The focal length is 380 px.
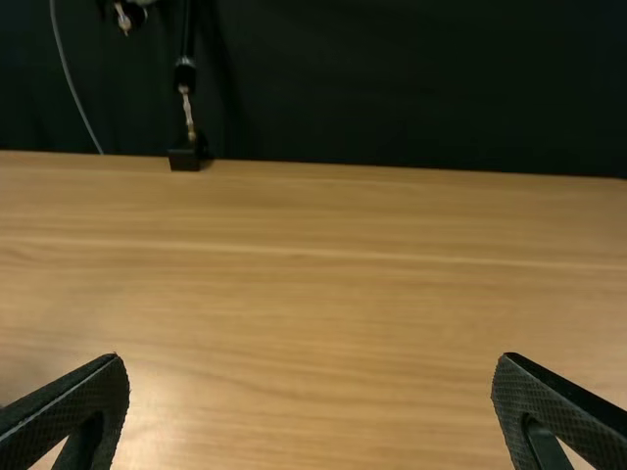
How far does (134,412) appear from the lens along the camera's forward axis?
274mm

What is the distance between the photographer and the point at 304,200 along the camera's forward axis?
52.7 centimetres

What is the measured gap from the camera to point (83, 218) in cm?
48.2

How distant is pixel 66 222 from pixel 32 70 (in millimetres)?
428

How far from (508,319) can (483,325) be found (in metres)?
0.03

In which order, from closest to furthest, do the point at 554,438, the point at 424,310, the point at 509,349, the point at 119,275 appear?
the point at 554,438, the point at 509,349, the point at 424,310, the point at 119,275

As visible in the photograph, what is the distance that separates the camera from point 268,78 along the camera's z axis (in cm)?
65.4

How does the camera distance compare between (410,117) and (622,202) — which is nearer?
(622,202)

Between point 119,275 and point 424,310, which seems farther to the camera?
point 119,275

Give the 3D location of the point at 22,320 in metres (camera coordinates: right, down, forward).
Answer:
(-0.261, 0.077, 0.343)

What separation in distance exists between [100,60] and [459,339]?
0.74 m

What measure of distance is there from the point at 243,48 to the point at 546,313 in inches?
22.92

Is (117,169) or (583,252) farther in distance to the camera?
(117,169)

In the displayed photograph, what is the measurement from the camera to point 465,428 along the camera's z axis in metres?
0.27

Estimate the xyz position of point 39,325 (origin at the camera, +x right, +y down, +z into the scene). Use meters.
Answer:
(-0.241, 0.080, 0.338)

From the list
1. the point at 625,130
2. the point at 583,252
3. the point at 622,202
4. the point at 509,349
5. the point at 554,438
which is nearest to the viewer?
the point at 554,438

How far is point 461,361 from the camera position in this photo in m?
0.31

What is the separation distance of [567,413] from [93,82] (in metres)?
0.84

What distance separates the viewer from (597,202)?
0.54 meters

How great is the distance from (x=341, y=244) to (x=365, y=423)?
0.21 m

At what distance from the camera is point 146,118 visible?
2.381 ft

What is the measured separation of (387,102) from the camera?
0.65 metres

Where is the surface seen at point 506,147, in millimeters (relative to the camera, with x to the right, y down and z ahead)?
(343, -155, 652)
